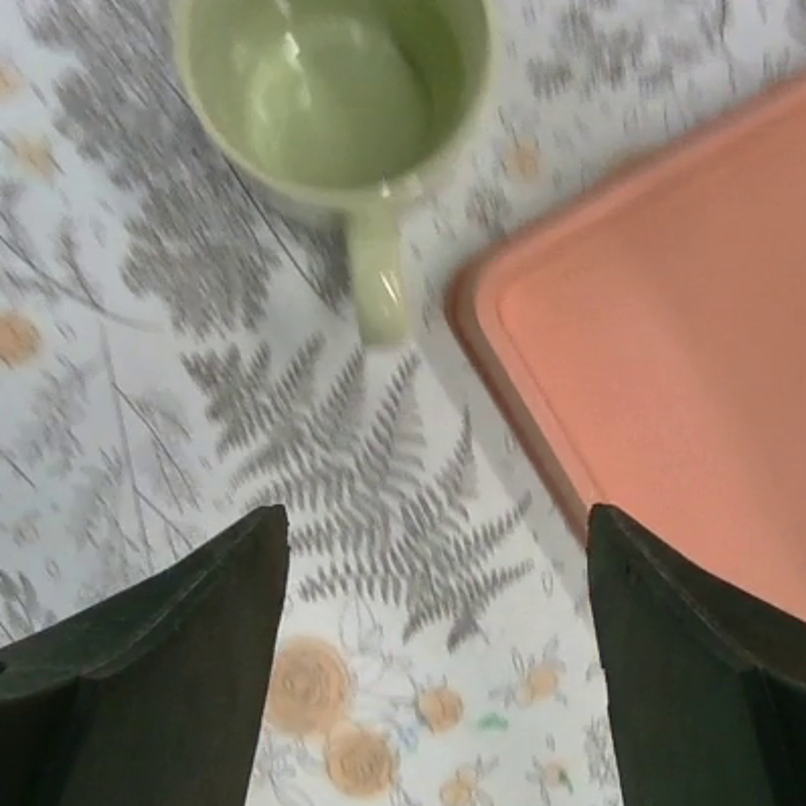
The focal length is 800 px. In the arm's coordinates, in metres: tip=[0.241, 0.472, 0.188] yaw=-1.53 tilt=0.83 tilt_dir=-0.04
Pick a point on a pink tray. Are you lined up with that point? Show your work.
Pink tray: at (723, 351)
Where the gripper would land, going straight down: (410, 462)
Error right in the picture ≈ 0.119 m
Error up in the picture ≈ 0.044 m
Picture right, in the arm's axes = (cos(yaw), sin(yaw)) = (cos(-1.53), sin(-1.53)) = (0.041, -0.999)
Picture up, in the arm's axes = (-sin(yaw), cos(yaw)) = (0.999, 0.041)
Move = error right * picture right + error up * picture up = 0.119 * (0.041, -0.999) + 0.044 * (0.999, 0.041) = (0.049, -0.117) m
New position = tip + move = (0.241, 0.472) + (0.049, -0.117) = (0.290, 0.355) m
Length of the move = sqrt(0.049^2 + (-0.117)^2) = 0.127 m
Lined up (within 0.02 m)? 0.127 >= 0.02, so no
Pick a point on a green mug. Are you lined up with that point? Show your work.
Green mug: at (337, 57)
Where the gripper would land, going straight down: (410, 462)
Error right in the picture ≈ -0.028 m
Error up in the picture ≈ 0.151 m
Picture right, in the arm's axes = (cos(yaw), sin(yaw)) = (cos(-1.53), sin(-1.53)) = (0.041, -0.999)
Picture up, in the arm's axes = (-sin(yaw), cos(yaw)) = (0.999, 0.041)
Move = error right * picture right + error up * picture up = -0.028 * (0.041, -0.999) + 0.151 * (0.999, 0.041) = (0.150, 0.034) m
New position = tip + move = (0.241, 0.472) + (0.150, 0.034) = (0.391, 0.506) m
Length of the move = sqrt(0.150^2 + 0.034^2) = 0.154 m
Lined up (within 0.02 m)? 0.154 >= 0.02, so no
